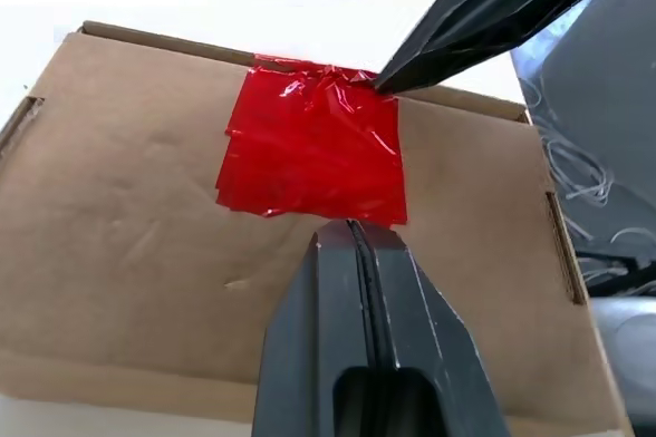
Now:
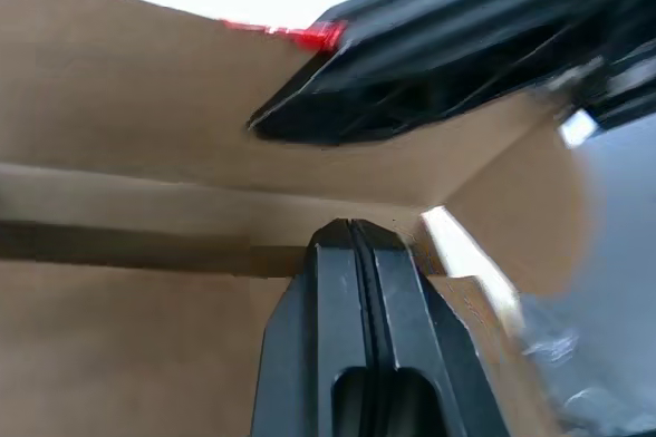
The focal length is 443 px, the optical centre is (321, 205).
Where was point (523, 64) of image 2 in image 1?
moved
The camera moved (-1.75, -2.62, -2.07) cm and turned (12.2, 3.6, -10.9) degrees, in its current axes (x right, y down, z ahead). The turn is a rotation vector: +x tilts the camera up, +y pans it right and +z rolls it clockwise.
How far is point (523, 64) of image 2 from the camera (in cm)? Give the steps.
Match in image 1: it moved, so can't triangulate
Depth by eye ≈ 8.6 cm
